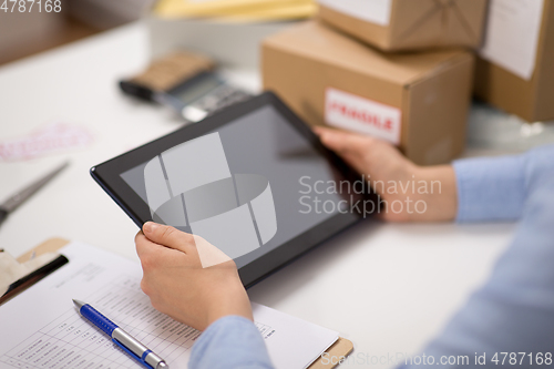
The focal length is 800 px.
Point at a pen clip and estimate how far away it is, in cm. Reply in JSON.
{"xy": [133, 354], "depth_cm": 69.8}
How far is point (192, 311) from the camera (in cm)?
71.1
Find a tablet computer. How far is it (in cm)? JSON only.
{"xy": [242, 185], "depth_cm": 79.4}
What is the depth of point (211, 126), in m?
0.818
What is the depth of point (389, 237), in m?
0.846
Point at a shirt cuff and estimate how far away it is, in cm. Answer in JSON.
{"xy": [490, 188], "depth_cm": 86.0}
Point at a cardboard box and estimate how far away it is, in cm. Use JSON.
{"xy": [372, 89], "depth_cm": 91.5}
